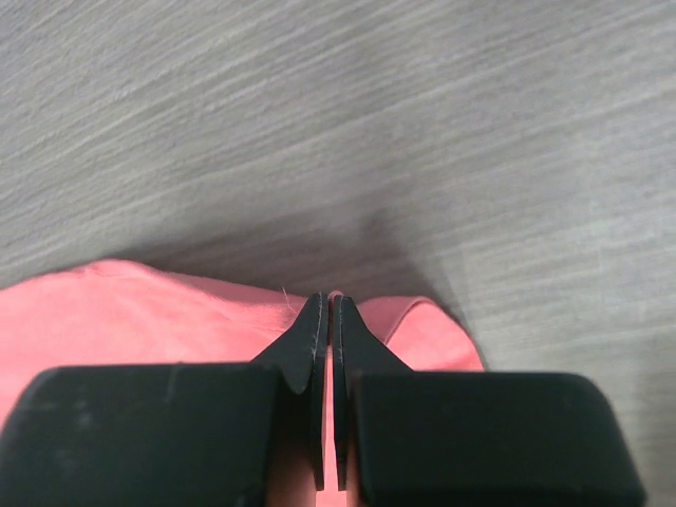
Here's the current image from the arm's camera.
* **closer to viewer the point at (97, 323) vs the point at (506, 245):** point at (506, 245)
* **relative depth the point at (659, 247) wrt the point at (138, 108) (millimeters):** -47
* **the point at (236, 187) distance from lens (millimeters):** 214
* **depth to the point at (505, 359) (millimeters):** 200
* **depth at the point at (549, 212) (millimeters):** 178
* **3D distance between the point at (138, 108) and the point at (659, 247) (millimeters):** 255
